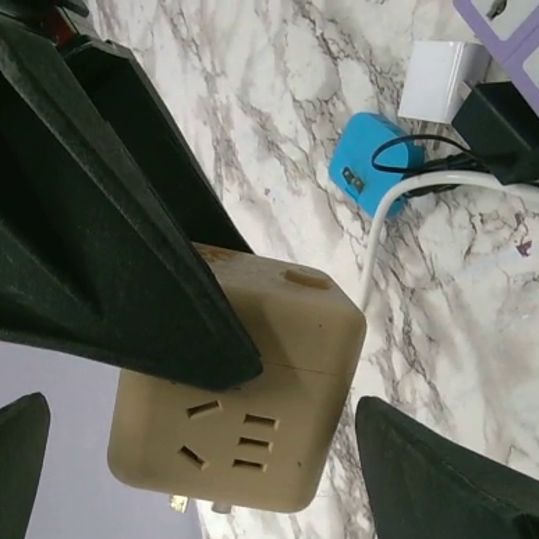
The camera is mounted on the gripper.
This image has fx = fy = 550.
**Question:** Going by the photo, to move the blue plug adapter located at x=365, y=184 to where the marble located at x=477, y=323 is, would you go right or left?
**Answer:** right

**Question:** Which way in the image, up or down, should the robot move the black plug located at x=495, y=121 to put it at the marble located at x=477, y=323?
**Answer:** down

**Question:** To bring the blue plug adapter located at x=365, y=184 to the black plug located at x=495, y=121, should the robot move it toward the left or the right side of the image?
**Answer:** right

